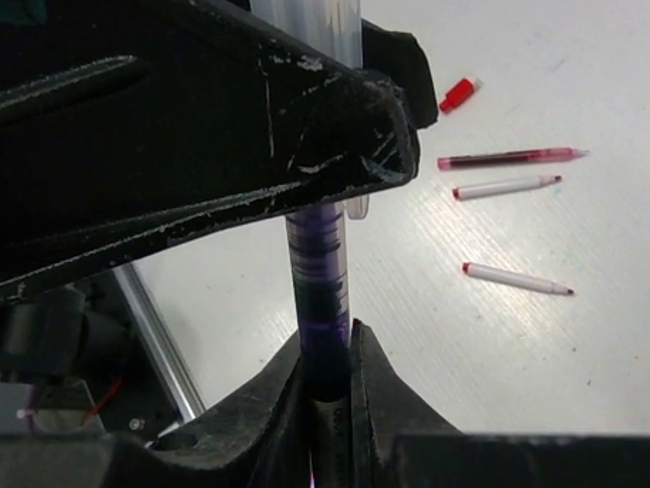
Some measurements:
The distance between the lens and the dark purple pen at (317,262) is 9 cm.
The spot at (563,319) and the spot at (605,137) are 16 cm apart.
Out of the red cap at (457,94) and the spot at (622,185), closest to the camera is the spot at (622,185).
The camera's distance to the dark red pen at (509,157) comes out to 47 cm.
